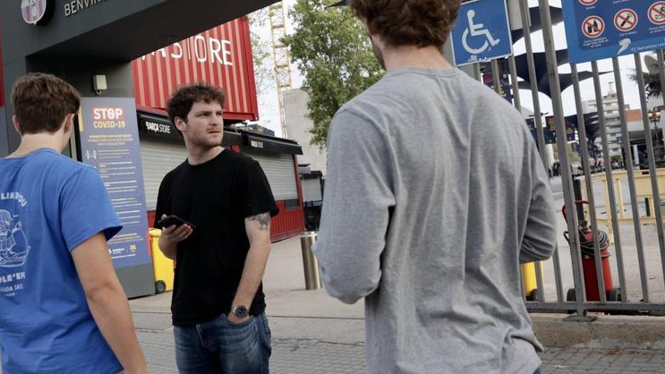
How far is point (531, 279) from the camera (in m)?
7.098
